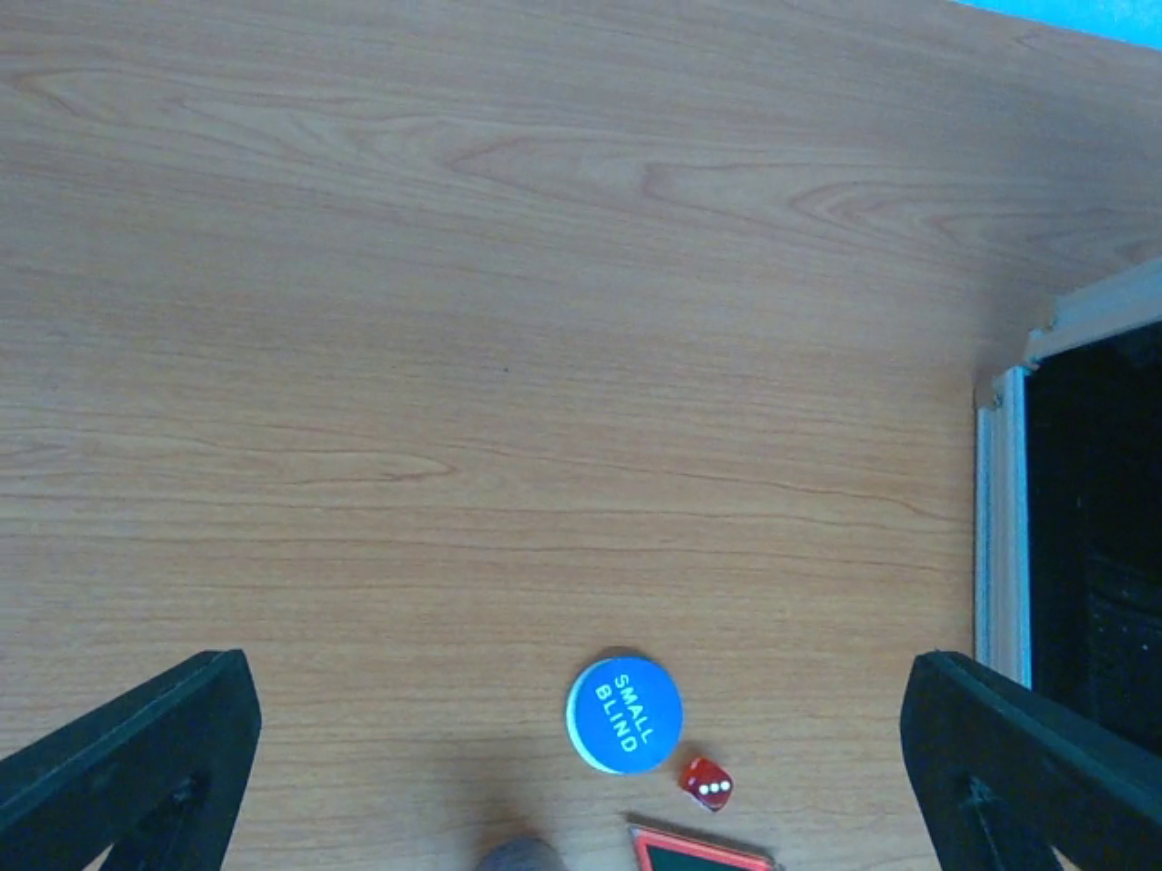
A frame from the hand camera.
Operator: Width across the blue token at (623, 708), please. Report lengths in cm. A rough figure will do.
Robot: About 5 cm.
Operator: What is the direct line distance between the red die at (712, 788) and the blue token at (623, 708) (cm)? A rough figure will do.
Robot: Around 5 cm, point to point.
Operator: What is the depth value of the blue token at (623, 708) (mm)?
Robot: Looks like 302 mm.
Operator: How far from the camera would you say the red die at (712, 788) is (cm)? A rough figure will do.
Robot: It's about 29 cm away.
